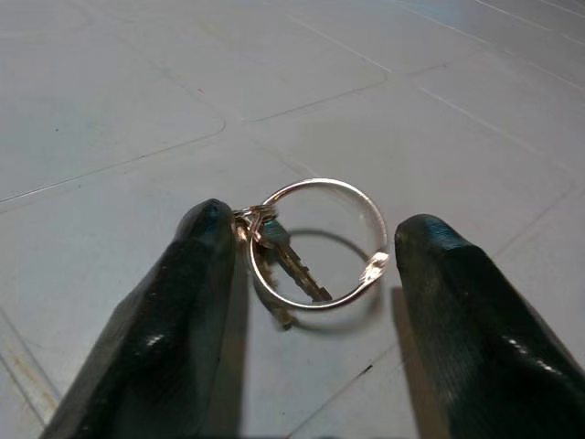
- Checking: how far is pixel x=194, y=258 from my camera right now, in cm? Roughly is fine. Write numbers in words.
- seven centimetres
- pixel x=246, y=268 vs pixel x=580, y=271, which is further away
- pixel x=580, y=271
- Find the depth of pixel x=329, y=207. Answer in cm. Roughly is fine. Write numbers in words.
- fourteen centimetres
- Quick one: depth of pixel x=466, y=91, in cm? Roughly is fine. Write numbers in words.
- twenty-two centimetres
